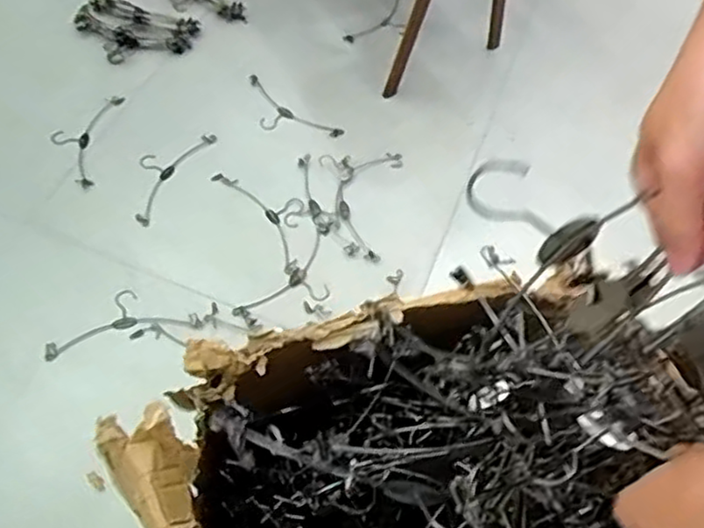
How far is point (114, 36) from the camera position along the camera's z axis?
1.610m

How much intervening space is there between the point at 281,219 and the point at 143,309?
12.74 inches

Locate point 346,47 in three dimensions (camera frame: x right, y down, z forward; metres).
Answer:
(-0.014, -0.523, 1.690)

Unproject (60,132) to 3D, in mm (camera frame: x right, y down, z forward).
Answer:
(-615, -277, 1472)

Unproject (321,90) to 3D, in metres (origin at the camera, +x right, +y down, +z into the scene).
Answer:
(-0.069, -0.397, 1.598)

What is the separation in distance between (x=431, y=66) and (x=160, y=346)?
0.862 meters

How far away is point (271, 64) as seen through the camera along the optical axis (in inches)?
63.27

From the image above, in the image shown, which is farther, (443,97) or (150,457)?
(443,97)

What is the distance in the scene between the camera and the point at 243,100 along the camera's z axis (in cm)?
154.0

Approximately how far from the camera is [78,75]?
60.65 inches

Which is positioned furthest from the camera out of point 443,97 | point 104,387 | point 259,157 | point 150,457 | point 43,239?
point 443,97

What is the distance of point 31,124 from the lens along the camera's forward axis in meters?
1.469

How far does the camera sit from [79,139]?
1469 mm

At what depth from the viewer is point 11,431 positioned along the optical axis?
109.8 centimetres

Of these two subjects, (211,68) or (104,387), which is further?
(211,68)

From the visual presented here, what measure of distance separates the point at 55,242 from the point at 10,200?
5.18 inches

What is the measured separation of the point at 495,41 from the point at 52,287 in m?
1.156

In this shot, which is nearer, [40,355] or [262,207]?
[40,355]

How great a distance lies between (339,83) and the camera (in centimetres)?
162.1

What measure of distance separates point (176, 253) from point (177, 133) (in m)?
0.273

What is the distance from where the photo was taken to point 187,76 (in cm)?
155.2

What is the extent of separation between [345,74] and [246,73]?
23.1 centimetres

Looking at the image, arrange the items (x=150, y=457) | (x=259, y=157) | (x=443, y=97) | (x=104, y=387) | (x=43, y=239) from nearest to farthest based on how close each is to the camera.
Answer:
(x=150, y=457) < (x=104, y=387) < (x=43, y=239) < (x=259, y=157) < (x=443, y=97)
